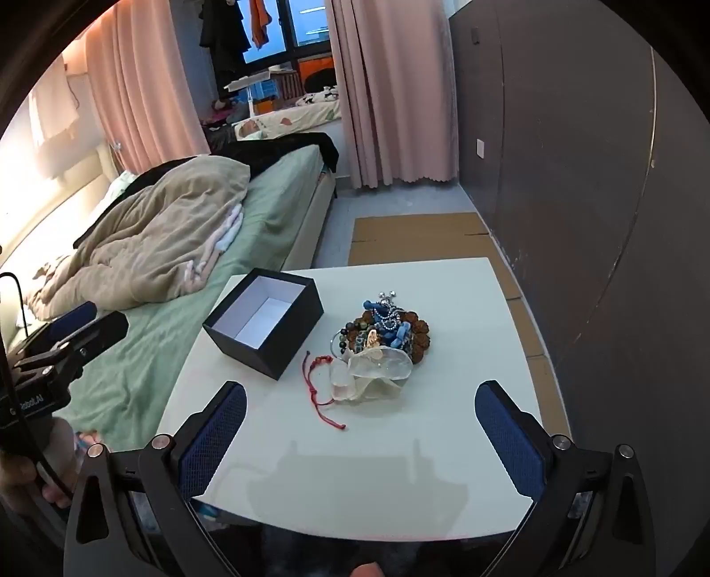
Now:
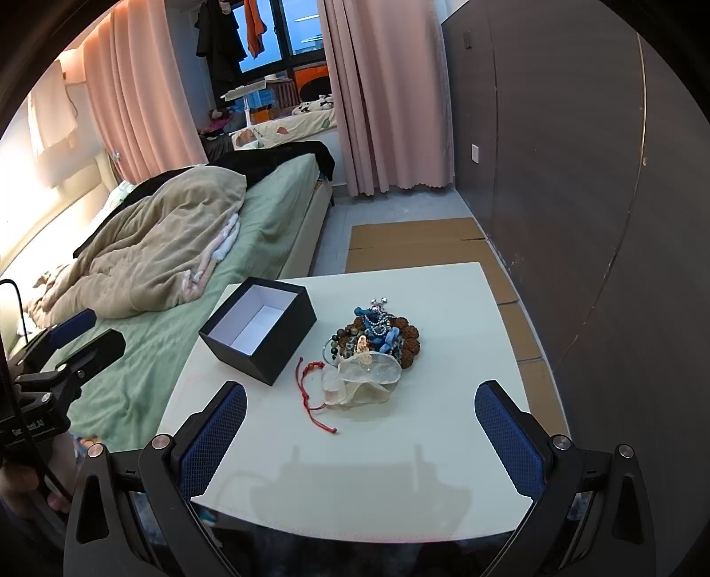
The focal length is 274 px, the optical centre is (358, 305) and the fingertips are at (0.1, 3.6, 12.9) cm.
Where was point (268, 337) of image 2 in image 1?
[275, 331]
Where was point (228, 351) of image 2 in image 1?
[232, 344]
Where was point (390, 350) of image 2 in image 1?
[401, 345]
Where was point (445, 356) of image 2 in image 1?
[454, 351]
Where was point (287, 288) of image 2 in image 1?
[294, 280]
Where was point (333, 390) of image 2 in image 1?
[342, 386]
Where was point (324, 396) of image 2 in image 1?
[332, 391]
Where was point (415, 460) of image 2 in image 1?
[412, 454]
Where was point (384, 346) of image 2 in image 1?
[396, 341]
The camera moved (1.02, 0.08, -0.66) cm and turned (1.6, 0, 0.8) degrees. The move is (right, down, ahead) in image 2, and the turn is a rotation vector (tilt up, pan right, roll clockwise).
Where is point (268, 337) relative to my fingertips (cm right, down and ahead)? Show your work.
Same point in image 1: (275, 331)
Lens distortion: small
Without the rotation = (275, 331) rotated by (-1.6, 0, -0.8) degrees = (275, 340)
Disparity in x = 275 - 268 = 7 px, too small to triangulate
Estimated depth: about 28.2 cm
Right of the camera: about -9.7 cm
Down from the camera: about 3.5 cm
Offset = (right, down, depth) - fingertips = (-9.7, 3.5, 28.2) - (0.1, 3.6, 12.9) = (-9.8, -0.1, 15.3) cm
If I closed now, would that point be between the fingertips? no
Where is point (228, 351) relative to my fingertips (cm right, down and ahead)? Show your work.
Same point in image 1: (232, 344)
Lens distortion: small
Without the rotation = (232, 344) rotated by (-1.6, 0, -0.8) degrees = (232, 354)
Disparity in x = 232 - 228 = 4 px, too small to triangulate
Estimated depth: about 28.7 cm
Right of the camera: about -15.0 cm
Down from the camera: about 5.3 cm
Offset = (right, down, depth) - fingertips = (-15.0, 5.3, 28.7) - (0.1, 3.6, 12.9) = (-15.1, 1.7, 15.8) cm
If I closed now, would that point be between the fingertips? no
